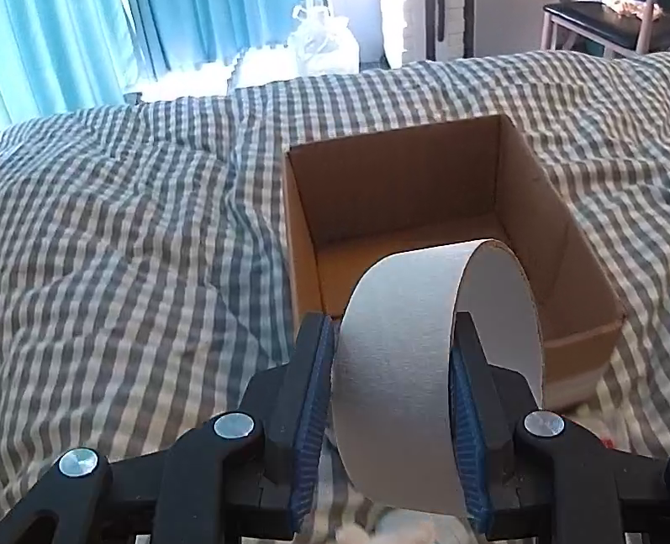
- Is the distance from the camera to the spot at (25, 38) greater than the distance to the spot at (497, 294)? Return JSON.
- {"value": true}
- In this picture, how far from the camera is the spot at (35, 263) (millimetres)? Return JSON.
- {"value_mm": 415}
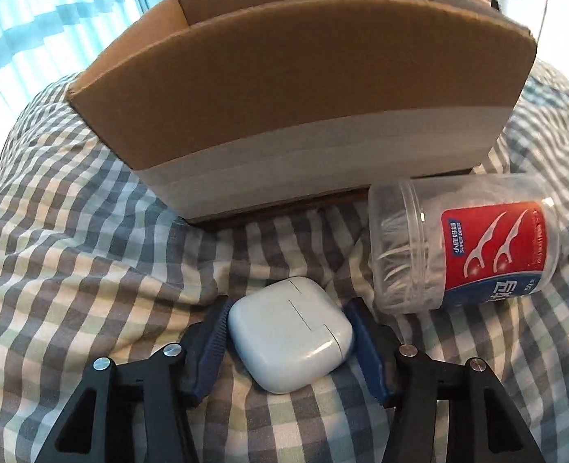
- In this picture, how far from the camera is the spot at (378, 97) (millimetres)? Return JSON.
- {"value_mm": 70}
